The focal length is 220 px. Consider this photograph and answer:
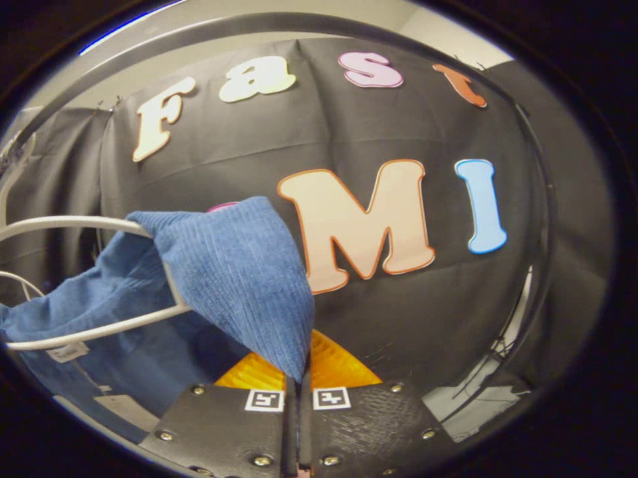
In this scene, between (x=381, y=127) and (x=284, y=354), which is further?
(x=381, y=127)

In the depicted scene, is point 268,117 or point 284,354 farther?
point 268,117

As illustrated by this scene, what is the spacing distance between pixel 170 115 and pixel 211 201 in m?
0.390

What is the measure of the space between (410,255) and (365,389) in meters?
0.455

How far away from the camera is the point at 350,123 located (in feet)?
1.470

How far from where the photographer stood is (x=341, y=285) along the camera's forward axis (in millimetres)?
472

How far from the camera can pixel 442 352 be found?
50.3cm

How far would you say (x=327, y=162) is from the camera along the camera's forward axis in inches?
17.82

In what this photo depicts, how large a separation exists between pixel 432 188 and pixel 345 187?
0.222 m

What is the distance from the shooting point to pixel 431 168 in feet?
1.494

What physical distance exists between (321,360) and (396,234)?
418 millimetres

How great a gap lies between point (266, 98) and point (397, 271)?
60.9 centimetres

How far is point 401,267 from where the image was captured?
1.555ft

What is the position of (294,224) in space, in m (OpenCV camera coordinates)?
(-0.054, -0.035, 0.459)

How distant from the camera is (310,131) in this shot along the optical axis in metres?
0.448

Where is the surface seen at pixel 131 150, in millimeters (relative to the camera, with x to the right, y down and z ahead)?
(-586, -336, 418)

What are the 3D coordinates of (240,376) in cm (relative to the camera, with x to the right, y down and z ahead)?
(-3.4, 7.3, 7.5)

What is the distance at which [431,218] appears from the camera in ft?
1.529

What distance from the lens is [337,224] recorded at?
0.457 m

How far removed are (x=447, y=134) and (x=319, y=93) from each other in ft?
1.230
